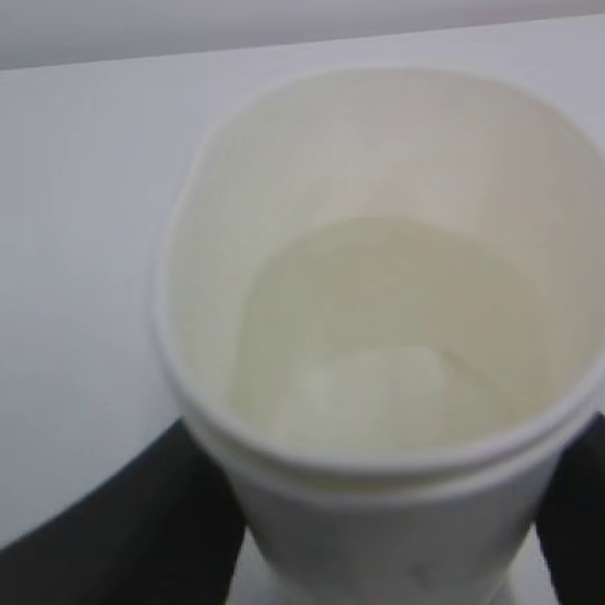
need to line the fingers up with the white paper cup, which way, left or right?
right
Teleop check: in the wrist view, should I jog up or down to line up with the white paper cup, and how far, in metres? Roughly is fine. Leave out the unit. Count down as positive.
-0.05
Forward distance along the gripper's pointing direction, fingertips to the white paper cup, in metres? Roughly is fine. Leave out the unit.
0.03
